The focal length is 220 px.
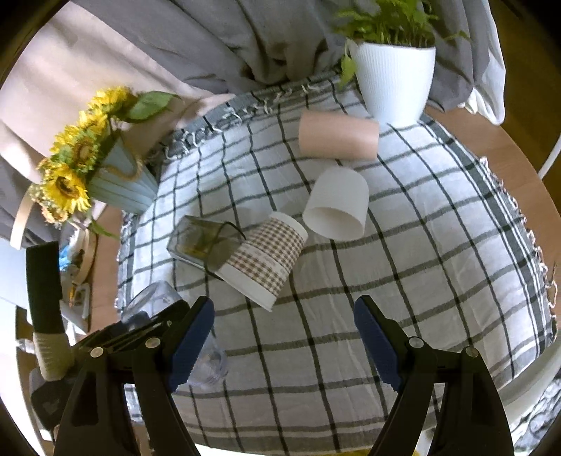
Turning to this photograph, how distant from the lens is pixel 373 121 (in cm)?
23.5

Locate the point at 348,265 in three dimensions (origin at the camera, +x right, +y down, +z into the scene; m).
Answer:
(0.073, 0.027, 0.232)

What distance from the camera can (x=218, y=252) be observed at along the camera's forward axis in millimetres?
238

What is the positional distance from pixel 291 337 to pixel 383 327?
159 millimetres

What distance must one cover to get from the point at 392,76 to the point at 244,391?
1.464 ft

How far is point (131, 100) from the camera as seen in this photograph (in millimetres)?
278

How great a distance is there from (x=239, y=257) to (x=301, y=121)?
0.625ft

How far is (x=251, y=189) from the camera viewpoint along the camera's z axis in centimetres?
32.0

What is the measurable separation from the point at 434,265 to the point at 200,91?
56.1 centimetres

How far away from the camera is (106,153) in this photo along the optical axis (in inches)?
10.07

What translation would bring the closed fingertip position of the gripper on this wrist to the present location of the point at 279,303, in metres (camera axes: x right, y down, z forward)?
(-0.005, 0.036, 0.109)

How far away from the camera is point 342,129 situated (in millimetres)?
243

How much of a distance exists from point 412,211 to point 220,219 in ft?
0.877

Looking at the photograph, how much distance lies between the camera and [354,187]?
20.4 centimetres

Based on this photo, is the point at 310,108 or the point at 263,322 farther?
the point at 310,108

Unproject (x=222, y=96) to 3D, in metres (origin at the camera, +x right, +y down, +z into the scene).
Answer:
(-0.139, -0.331, 0.404)

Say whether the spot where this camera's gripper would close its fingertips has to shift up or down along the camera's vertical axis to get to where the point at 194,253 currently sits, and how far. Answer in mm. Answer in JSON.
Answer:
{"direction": "up", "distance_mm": 22}

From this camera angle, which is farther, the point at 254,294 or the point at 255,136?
the point at 255,136

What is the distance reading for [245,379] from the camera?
0.698 ft

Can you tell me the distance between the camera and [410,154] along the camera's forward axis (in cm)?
26.0

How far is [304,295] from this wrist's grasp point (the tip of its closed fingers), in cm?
10.9

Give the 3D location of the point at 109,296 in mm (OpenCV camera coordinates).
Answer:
(-384, 123, 351)

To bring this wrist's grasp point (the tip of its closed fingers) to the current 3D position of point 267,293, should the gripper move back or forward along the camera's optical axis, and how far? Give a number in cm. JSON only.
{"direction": "forward", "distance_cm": 7.0}

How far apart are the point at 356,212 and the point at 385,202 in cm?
8.1

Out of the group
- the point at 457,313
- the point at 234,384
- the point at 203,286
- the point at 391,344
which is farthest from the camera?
the point at 203,286

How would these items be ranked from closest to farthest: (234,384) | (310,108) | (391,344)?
(391,344), (234,384), (310,108)
